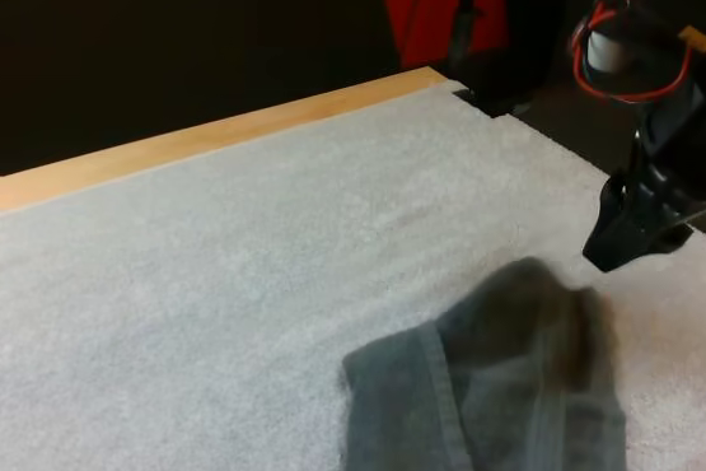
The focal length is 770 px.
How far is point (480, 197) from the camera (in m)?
0.678
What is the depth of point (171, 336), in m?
0.489
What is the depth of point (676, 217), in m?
0.411
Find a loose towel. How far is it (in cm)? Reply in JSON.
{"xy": [508, 449], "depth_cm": 47.5}
